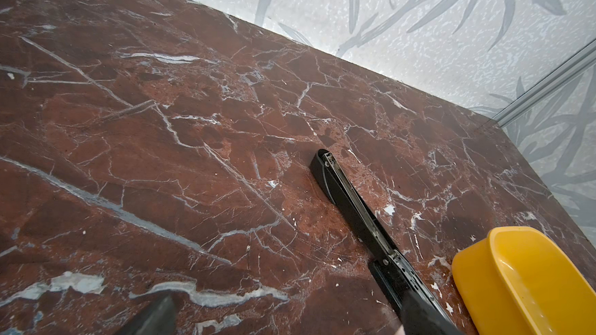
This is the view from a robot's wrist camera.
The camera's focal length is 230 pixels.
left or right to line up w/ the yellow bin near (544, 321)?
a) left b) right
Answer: b
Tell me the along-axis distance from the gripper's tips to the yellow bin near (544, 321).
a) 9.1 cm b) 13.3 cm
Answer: b
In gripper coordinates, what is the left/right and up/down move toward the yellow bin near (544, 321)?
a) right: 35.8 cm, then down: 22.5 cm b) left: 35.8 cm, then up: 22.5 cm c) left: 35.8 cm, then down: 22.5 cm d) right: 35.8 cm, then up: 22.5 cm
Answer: a
